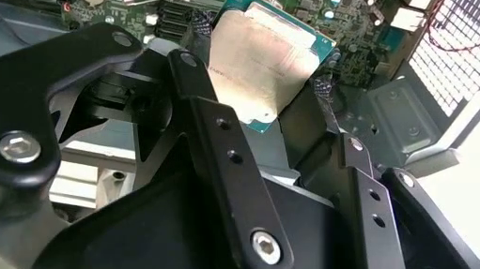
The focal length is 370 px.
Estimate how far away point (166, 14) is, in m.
0.33
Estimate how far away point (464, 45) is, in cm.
25.7
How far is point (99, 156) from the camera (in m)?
0.23
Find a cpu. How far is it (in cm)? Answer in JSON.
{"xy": [260, 60], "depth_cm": 14.4}
